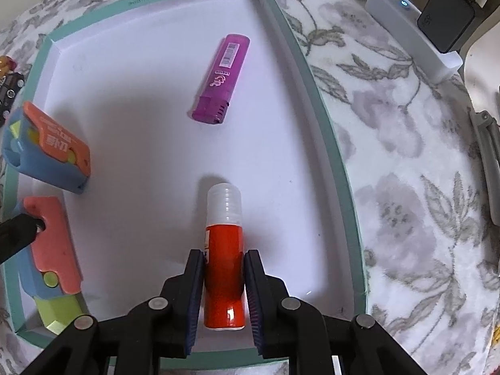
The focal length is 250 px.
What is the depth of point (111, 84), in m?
0.18
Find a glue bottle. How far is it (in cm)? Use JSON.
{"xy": [224, 312], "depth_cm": 10.6}
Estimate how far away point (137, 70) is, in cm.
17.8
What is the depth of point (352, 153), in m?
0.14
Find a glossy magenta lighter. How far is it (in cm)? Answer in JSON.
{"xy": [213, 104], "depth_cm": 15.0}
